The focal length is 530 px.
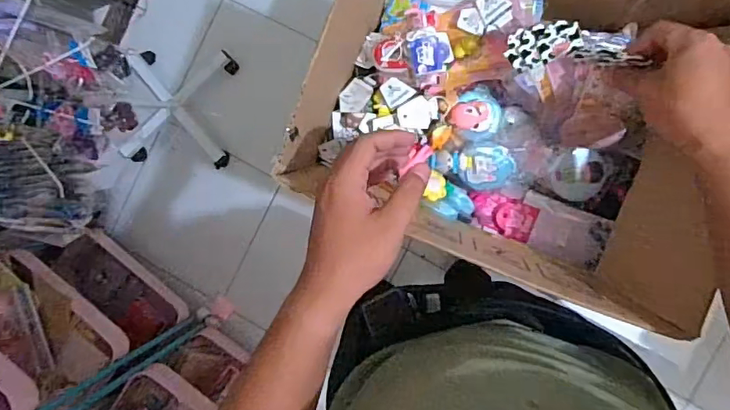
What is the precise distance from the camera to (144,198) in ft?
4.92

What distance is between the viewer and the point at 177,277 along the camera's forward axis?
1514 mm

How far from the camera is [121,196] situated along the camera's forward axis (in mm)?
1471

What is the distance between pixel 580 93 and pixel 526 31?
0.09m

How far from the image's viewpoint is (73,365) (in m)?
1.14

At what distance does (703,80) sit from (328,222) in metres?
0.33

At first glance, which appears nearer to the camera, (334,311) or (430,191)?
(334,311)

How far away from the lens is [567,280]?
550mm

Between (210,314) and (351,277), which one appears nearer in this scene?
(351,277)

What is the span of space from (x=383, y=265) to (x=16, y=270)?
101.1 cm

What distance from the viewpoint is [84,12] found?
1362 millimetres

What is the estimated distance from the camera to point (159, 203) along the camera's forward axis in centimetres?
150.4

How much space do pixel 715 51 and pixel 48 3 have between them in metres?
1.37

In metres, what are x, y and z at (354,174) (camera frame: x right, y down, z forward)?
(-0.009, -0.026, 0.429)

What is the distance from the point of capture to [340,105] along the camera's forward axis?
24.36 inches

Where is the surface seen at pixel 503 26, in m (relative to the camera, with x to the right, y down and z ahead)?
(0.164, -0.213, 0.611)

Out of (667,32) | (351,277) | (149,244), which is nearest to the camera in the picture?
(351,277)

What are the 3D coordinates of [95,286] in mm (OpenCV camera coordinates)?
(-694, 205, 1363)

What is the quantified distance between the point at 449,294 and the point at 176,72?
3.905 feet

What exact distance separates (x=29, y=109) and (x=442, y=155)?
594 millimetres

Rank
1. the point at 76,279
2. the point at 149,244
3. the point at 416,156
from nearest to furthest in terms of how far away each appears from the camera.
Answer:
the point at 416,156 → the point at 76,279 → the point at 149,244

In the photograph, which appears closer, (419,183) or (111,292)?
(419,183)

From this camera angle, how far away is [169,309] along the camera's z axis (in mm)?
1392
